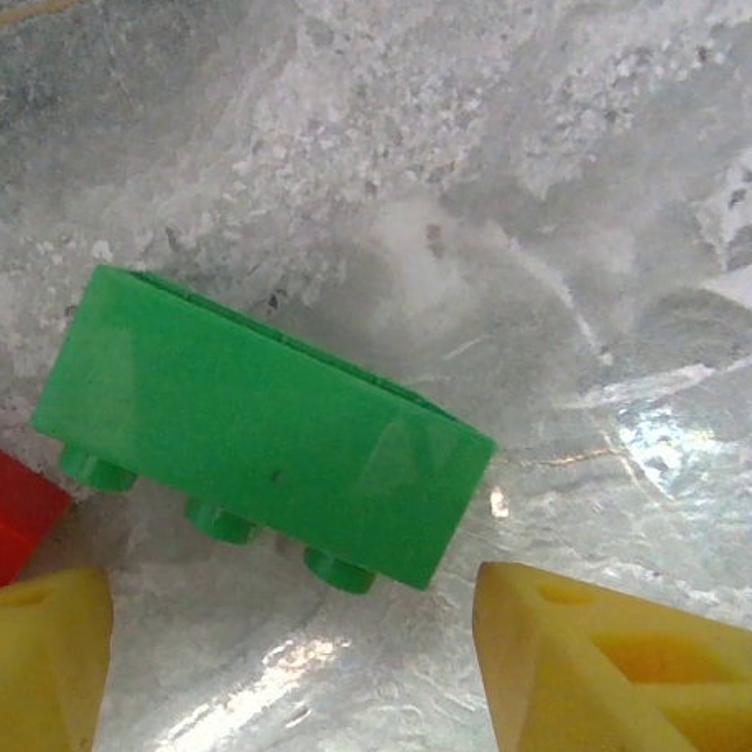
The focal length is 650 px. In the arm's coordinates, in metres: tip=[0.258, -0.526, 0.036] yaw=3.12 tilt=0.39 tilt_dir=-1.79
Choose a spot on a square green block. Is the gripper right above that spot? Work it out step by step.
Square green block: pixel (176, 390)
Spot straight below the gripper: (284, 569)
Offset right in the image ~ -0.014 m
Offset up in the image ~ 0.033 m
Image right, in the arm's axes = (cos(yaw), sin(yaw)) = (cos(3.12), sin(3.12)) = (-1.000, 0.022)
Image up, in the arm's axes = (-sin(yaw), cos(yaw)) = (-0.022, -1.000)
Move = offset right * image right + offset up * image up = -0.014 * (-1.000, 0.022) + 0.033 * (-0.022, -1.000) = (0.013, -0.033) m
Target = tip + move = (0.258, -0.526) + (0.013, -0.033) = (0.271, -0.559) m
Length of the move = sqrt(0.013**2 + (-0.033)**2) = 0.035 m
Lined up (within 0.02 m)? 0.035 >= 0.02, so no
